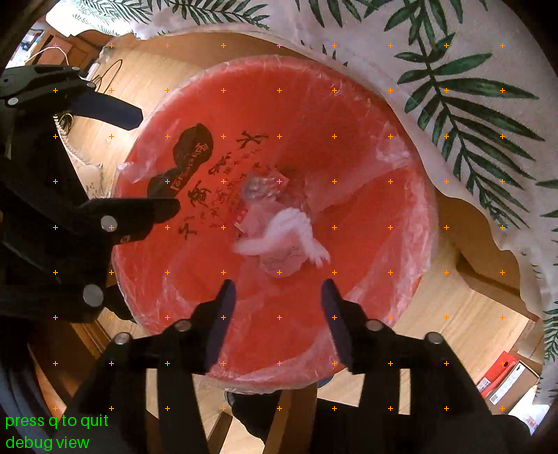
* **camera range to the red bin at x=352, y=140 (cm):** 17.5
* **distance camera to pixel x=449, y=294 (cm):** 37.9
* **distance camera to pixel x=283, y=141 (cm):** 27.0
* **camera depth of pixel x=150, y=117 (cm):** 16.4
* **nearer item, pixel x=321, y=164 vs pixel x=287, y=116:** pixel x=287, y=116
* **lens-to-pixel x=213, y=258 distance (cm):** 32.4
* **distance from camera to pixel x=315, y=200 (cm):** 35.1
